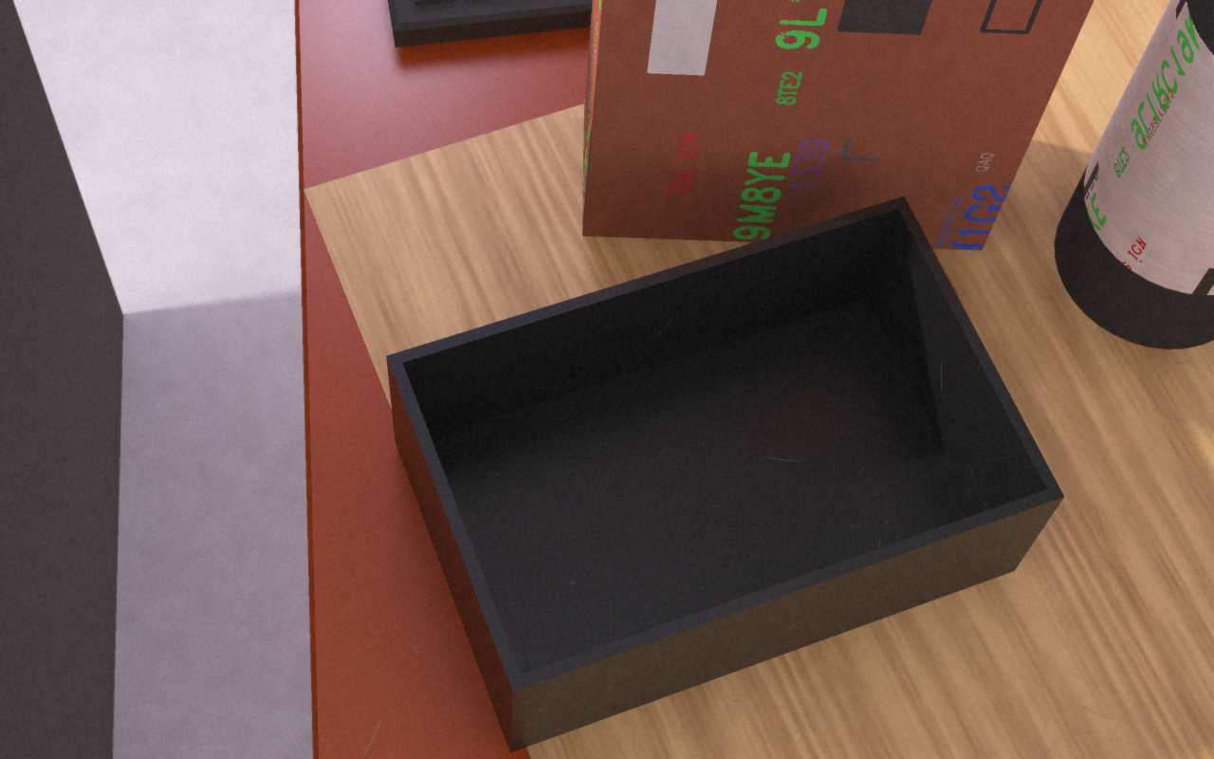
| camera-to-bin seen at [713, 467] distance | 0.655 m |
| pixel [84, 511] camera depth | 1.437 m |
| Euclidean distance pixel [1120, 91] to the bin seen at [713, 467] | 0.236 m |
